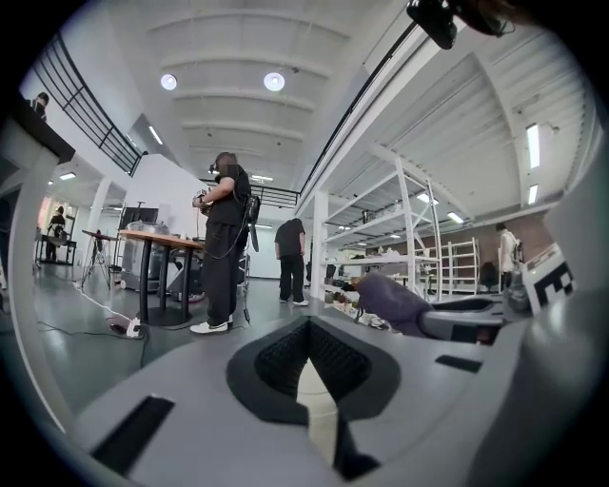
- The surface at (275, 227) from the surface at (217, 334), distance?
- 5.20 metres
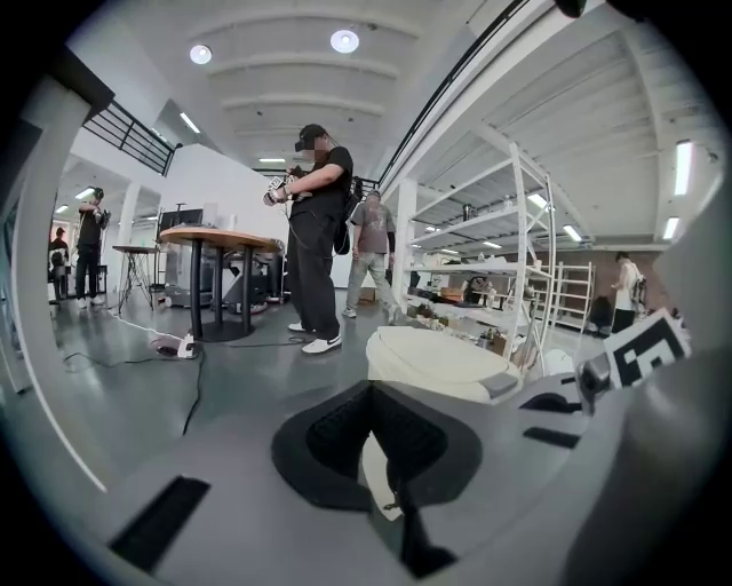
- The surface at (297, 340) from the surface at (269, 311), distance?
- 1.04 metres
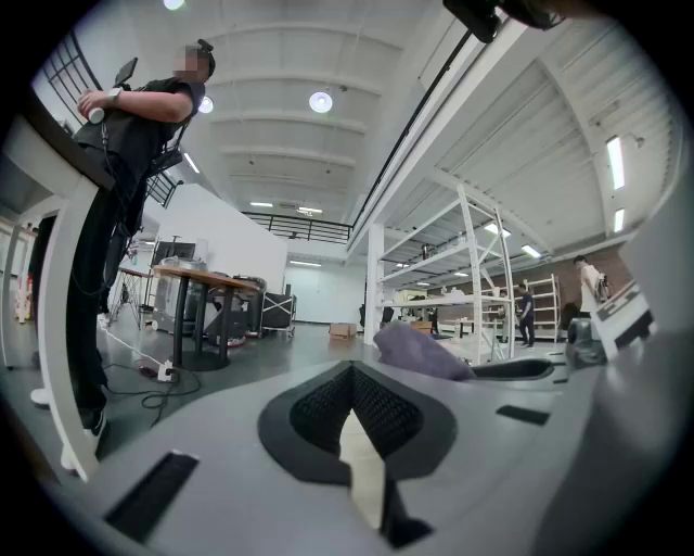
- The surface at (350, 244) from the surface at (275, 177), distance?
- 4.51 metres
